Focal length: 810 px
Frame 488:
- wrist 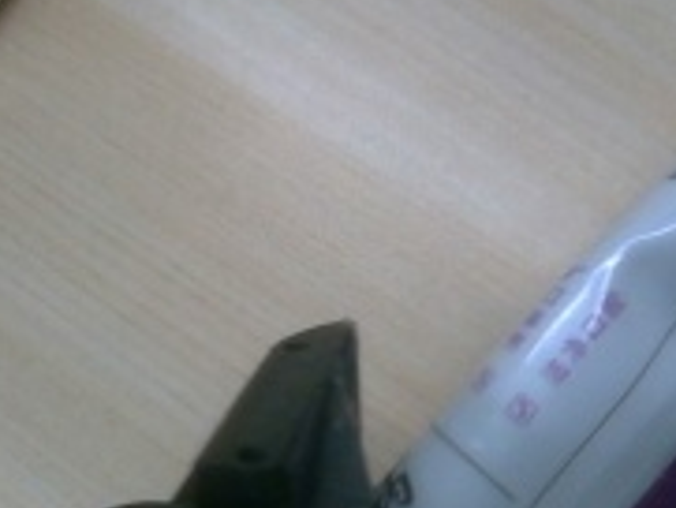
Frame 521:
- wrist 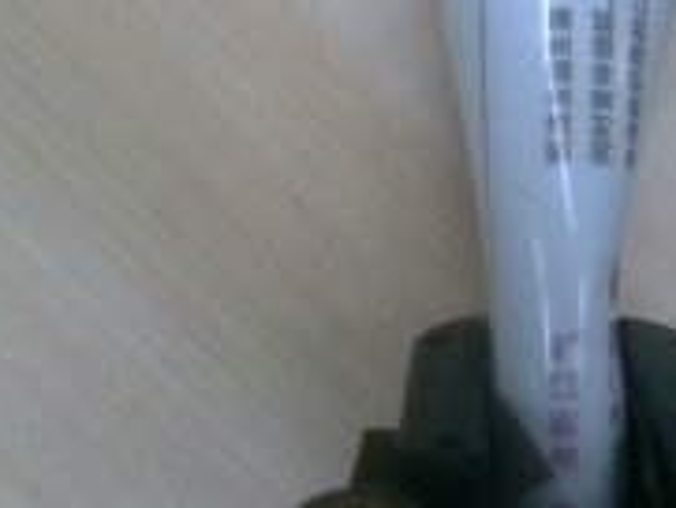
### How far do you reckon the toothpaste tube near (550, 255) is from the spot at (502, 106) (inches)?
About 0.6 in.

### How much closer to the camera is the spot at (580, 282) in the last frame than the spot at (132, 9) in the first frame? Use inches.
3.2 in.

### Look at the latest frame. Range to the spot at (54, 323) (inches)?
About 5.0 in.

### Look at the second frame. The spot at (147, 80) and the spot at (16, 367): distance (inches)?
About 1.8 in.

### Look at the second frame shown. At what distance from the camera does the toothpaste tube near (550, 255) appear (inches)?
About 3.0 in.

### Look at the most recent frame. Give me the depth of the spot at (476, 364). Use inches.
About 3.4 in.

